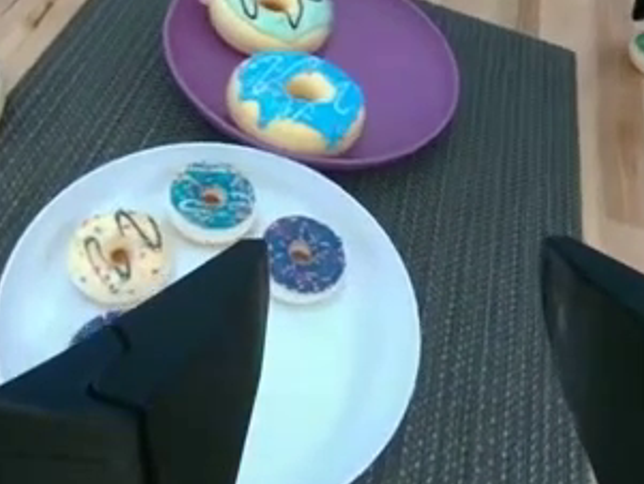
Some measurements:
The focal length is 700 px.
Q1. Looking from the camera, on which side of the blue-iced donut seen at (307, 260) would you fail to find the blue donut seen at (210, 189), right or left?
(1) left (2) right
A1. 2

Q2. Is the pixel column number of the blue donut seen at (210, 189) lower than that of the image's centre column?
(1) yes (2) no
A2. 1

